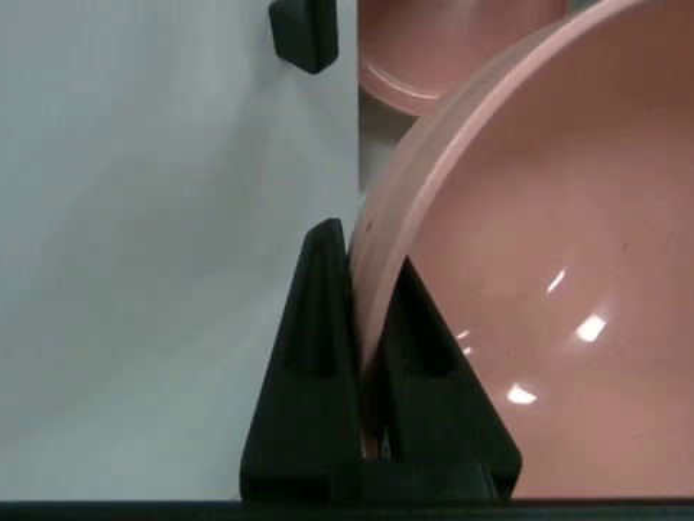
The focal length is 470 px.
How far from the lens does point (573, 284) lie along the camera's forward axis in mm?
164

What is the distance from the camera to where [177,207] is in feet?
0.507

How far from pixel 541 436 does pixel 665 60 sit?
114 mm

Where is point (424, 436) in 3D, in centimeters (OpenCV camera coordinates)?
(1.1, 2.5, 6.7)

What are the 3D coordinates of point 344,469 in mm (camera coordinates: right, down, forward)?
(0, 27, 61)

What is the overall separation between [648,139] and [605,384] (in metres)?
0.079

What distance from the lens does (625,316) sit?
0.164 m

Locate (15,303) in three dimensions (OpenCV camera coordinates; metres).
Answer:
(-0.095, 0.012, 0.130)

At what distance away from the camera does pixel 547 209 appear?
0.506ft

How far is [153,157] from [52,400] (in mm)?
97

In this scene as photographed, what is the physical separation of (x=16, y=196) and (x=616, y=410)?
190 millimetres

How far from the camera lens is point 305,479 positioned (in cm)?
6.0

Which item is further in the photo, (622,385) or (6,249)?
(622,385)

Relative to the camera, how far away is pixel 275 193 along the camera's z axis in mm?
190

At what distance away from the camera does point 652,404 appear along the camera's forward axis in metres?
0.159

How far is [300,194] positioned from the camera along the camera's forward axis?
20.3cm

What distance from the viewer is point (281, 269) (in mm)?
227

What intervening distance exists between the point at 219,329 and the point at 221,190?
7.6 centimetres

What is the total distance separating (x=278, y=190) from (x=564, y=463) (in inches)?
5.48

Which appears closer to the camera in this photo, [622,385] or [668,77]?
[668,77]

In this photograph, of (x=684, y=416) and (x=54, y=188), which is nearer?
(x=54, y=188)
